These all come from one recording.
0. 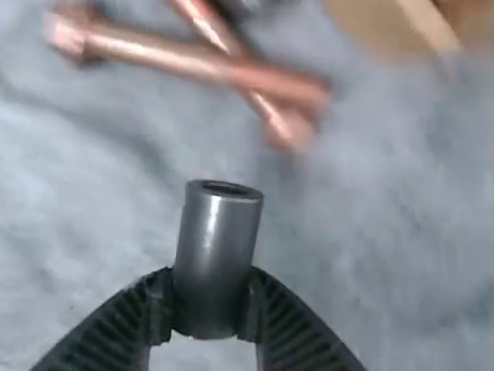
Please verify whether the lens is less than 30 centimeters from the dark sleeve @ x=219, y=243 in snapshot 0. Yes
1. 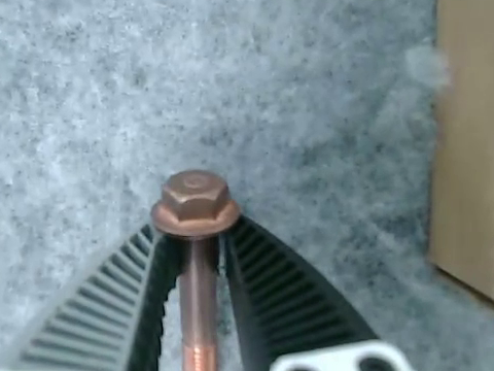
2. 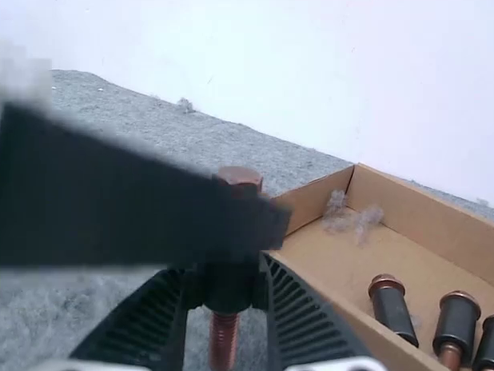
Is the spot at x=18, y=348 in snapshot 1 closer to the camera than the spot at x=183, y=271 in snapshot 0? Yes
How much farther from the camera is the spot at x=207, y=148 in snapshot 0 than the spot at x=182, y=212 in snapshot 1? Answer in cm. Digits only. 4.2
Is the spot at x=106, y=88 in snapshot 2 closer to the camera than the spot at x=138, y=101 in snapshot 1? No
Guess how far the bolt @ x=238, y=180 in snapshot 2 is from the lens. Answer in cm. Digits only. 10.5
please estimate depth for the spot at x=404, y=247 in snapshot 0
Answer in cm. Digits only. 16.3
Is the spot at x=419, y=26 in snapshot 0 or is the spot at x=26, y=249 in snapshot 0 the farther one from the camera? spot at x=26, y=249 in snapshot 0
